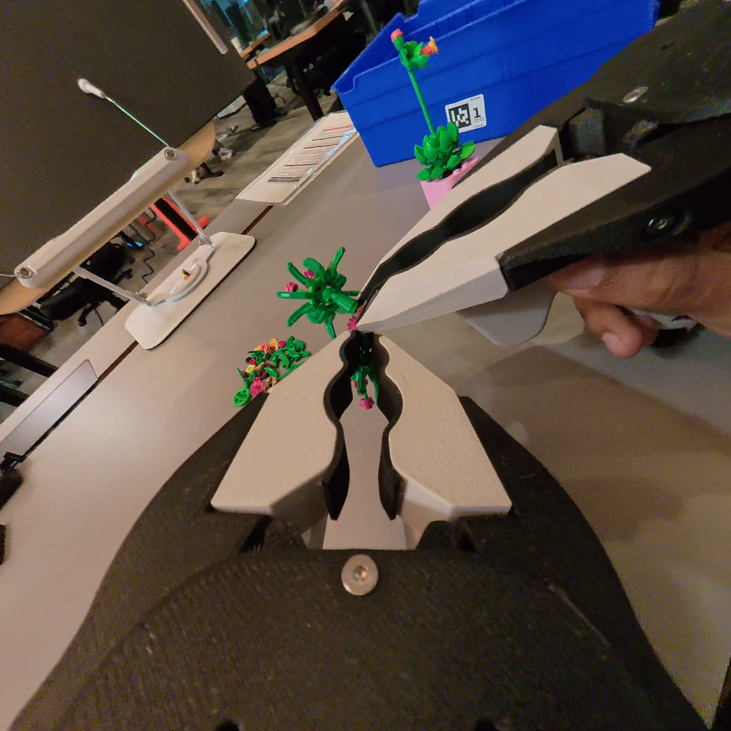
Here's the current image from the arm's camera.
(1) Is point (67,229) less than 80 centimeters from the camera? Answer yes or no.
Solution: Yes.
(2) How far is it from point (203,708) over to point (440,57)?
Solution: 43.8 centimeters.
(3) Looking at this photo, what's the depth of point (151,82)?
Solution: 32.4 centimeters.
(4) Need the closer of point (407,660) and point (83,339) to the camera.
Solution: Point (407,660).
